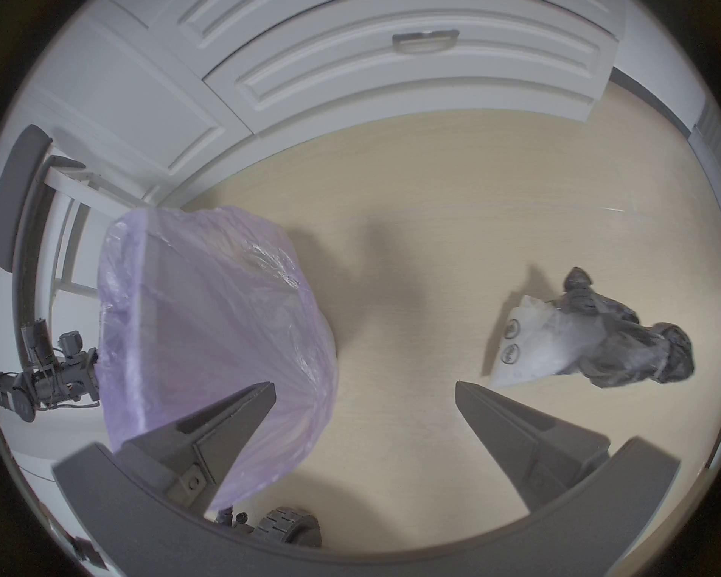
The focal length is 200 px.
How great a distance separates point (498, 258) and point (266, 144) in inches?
22.21

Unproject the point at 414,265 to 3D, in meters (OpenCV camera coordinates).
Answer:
(0.076, -0.032, 0.268)

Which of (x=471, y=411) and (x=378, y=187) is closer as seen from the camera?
(x=471, y=411)

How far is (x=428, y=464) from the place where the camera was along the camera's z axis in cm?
20.0

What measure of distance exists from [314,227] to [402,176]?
0.18 meters

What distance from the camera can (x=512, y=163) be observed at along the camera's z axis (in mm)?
247

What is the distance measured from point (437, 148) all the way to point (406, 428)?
0.45m

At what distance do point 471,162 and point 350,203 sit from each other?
22.2cm

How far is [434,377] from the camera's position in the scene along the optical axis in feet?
0.75

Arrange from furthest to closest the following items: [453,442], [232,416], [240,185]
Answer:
1. [240,185]
2. [453,442]
3. [232,416]

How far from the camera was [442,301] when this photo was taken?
0.25m

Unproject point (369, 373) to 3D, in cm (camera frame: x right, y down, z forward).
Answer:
(1.2, 11.6, 25.6)

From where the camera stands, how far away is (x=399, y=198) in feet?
0.97

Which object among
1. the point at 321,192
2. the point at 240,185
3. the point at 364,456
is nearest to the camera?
the point at 364,456

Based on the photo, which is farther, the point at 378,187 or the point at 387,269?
the point at 378,187

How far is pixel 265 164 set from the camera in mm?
444

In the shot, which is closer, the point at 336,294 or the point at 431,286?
the point at 431,286

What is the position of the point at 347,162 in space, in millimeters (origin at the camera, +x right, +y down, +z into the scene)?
(-26, -251, 349)

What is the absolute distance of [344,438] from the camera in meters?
0.24

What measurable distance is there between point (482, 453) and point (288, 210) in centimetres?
52.0

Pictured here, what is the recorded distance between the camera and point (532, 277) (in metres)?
0.21

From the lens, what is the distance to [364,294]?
0.928 feet

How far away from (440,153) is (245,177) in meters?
0.50
